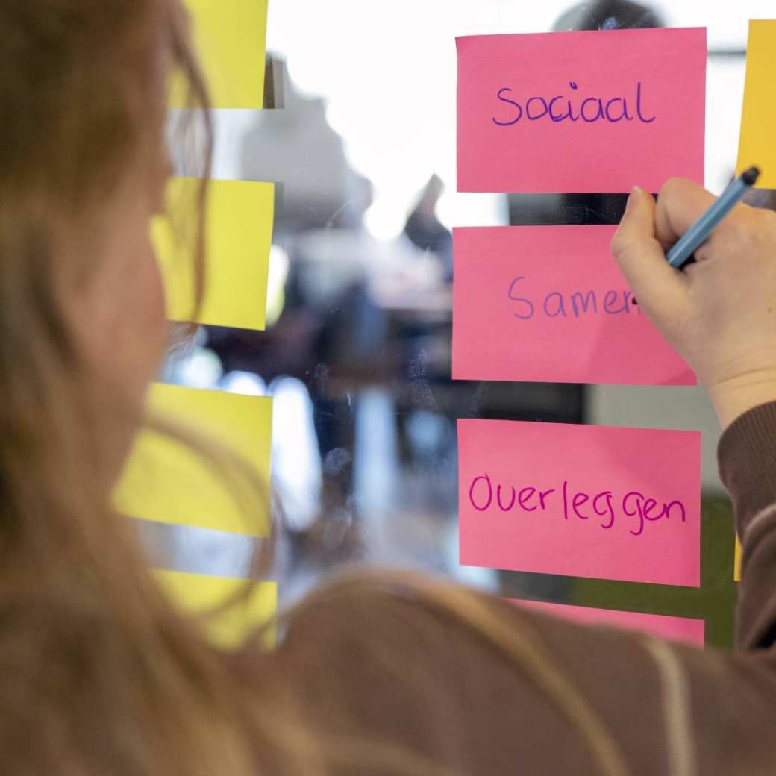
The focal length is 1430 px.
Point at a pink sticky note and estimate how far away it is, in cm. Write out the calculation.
Position in the image: (580, 110)
Edges: (460, 121), (703, 100)
Size in the image = √((703 - 460)² + (121 - 100)²) = 244 px
Actual size ≈ 12.3 cm
Distance from the camera = focal length · actual size / size in the image = 1430 · 12.3 / 244 = 72.1 cm
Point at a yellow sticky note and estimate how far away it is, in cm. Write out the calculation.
Position in the image: (195, 477)
Edges: (134, 517), (269, 399)
Size in the image = √((269 - 134)² + (517 - 399)²) = 179 px
Actual size ≈ 10.1 cm
Distance from the camera = focal length · actual size / size in the image = 1430 · 10.1 / 179 = 80.7 cm
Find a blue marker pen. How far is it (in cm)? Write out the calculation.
Position in the image: (711, 218)
Edges: (671, 265), (756, 168)
Size in the image = √((756 - 671)² + (265 - 168)²) = 129 px
Actual size ≈ 5.7 cm
Distance from the camera = focal length · actual size / size in the image = 1430 · 5.7 / 129 = 63.2 cm
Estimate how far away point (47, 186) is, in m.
0.509
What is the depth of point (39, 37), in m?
0.512
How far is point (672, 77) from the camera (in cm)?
70.5
